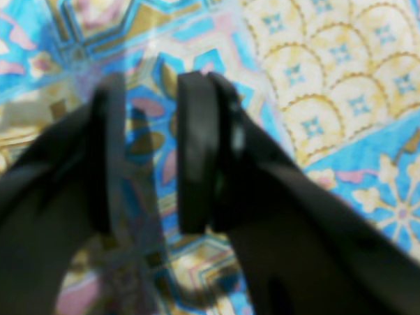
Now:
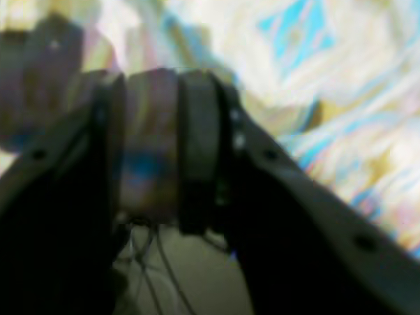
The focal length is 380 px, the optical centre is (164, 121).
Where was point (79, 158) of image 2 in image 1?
on the gripper
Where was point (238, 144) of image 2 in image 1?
on the gripper
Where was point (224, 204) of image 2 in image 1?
on the gripper
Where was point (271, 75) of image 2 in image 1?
out of view
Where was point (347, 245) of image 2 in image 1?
on the gripper
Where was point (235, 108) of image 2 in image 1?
on the gripper
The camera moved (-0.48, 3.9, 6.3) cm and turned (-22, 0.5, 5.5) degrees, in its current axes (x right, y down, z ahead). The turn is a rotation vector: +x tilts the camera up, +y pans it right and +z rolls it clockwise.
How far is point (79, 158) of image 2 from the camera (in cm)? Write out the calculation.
Match in image 1: it moves with the camera, so can't triangulate
Estimated depth ≈ 8.9 cm
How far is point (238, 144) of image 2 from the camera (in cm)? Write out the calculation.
Match in image 1: it moves with the camera, so can't triangulate
Estimated depth ≈ 9.1 cm
